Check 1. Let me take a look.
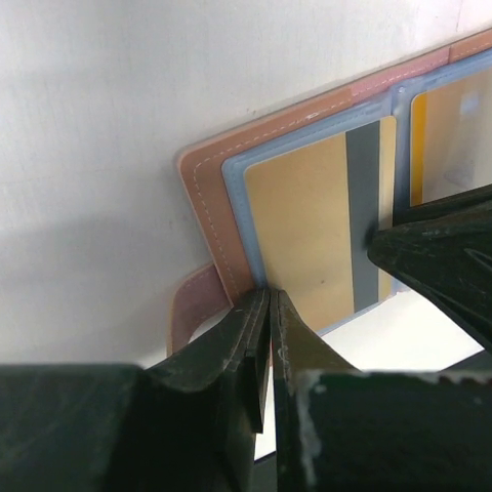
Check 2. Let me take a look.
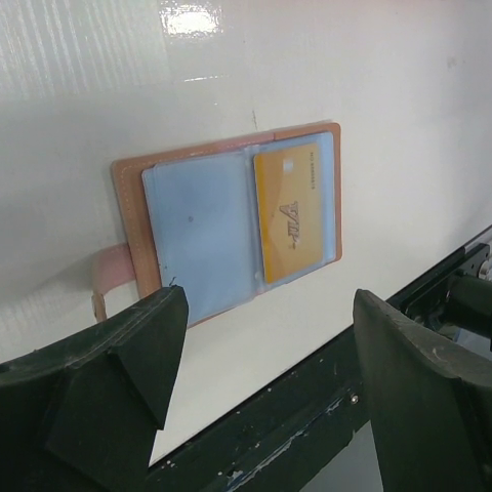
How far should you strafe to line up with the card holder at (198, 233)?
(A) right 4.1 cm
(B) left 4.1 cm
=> B
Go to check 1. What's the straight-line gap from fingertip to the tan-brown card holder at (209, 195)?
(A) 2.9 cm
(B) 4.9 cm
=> B
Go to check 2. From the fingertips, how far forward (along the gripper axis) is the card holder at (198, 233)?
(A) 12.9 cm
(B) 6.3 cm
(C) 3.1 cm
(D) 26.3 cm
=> B
